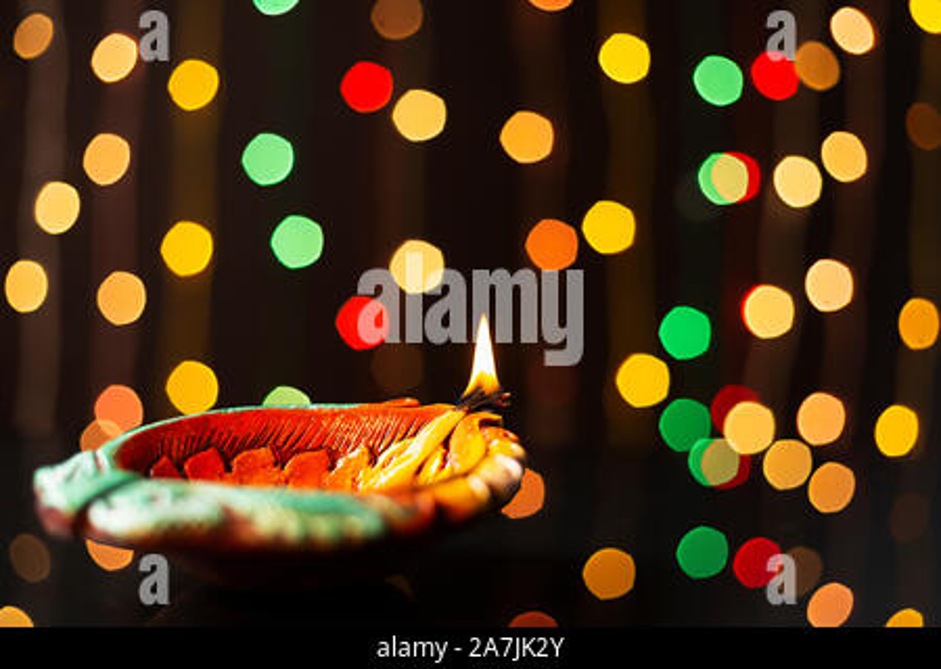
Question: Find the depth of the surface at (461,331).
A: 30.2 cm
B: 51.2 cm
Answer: A

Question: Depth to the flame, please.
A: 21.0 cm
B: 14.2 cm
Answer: A

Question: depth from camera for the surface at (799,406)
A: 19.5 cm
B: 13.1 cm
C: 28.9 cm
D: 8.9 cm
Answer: C

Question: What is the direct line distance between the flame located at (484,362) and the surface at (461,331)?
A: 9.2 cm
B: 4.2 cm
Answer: A

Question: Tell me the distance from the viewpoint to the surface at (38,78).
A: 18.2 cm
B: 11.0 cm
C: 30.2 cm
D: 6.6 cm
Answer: C

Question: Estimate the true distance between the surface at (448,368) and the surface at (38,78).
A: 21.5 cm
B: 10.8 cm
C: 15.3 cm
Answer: C

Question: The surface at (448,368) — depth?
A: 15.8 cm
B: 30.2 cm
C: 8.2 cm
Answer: B

